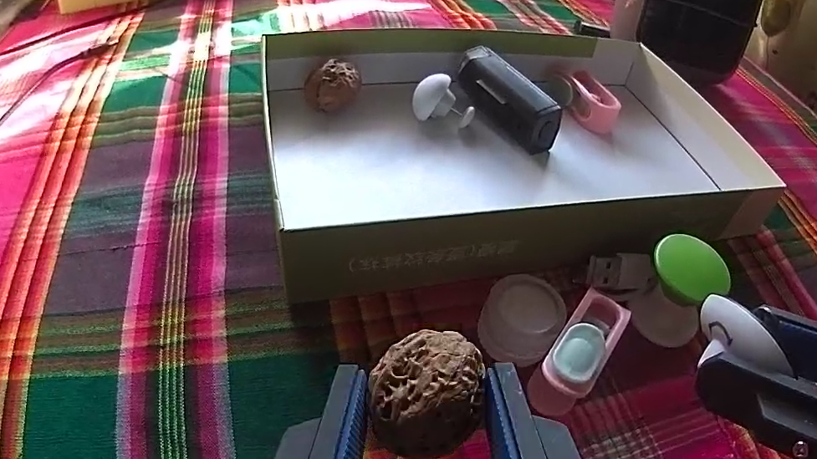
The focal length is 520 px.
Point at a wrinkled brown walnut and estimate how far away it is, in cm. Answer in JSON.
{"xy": [425, 390], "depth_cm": 10.6}
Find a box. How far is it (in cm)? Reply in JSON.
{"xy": [383, 202], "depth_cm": 21.3}
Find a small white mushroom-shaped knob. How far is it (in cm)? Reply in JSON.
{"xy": [434, 100], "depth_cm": 24.2}
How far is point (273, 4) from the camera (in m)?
0.348
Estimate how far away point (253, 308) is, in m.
0.170
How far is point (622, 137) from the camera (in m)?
0.278
